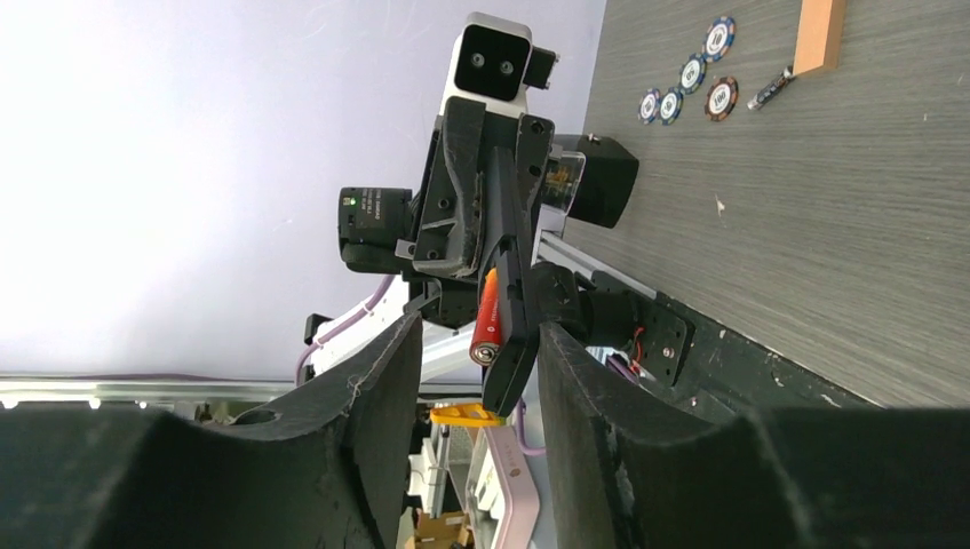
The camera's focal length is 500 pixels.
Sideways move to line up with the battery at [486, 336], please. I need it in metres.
0.003 m right.
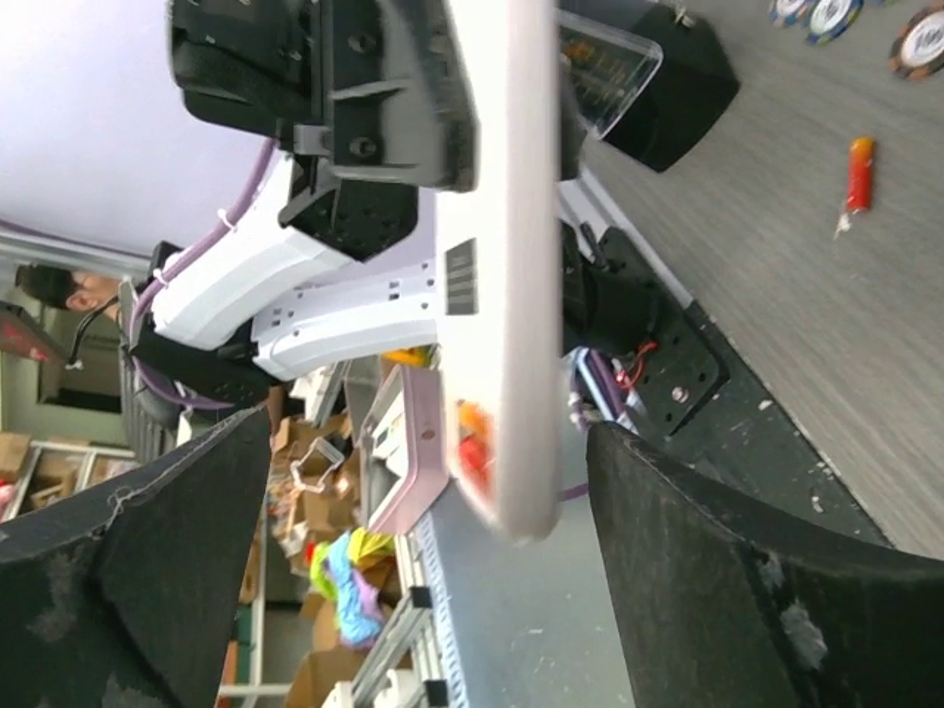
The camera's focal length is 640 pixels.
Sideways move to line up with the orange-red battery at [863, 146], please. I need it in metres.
0.242 m right.
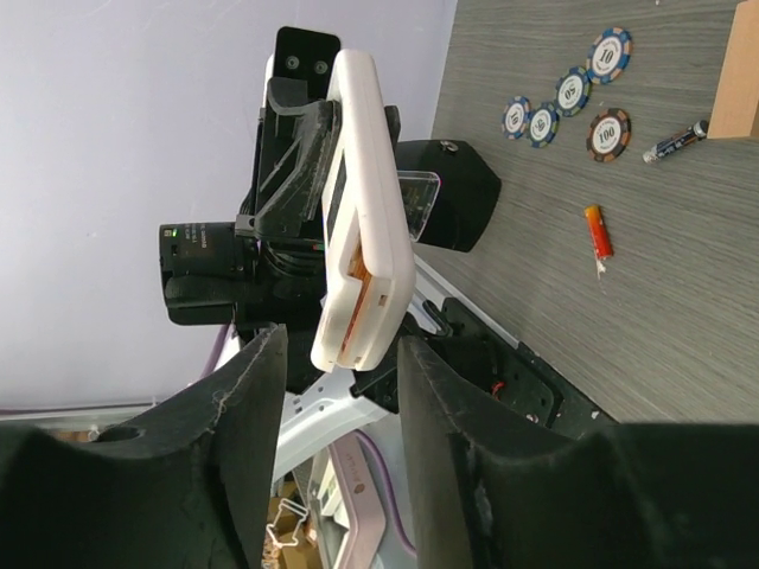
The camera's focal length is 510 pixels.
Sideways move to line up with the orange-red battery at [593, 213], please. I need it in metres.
0.190 m right.
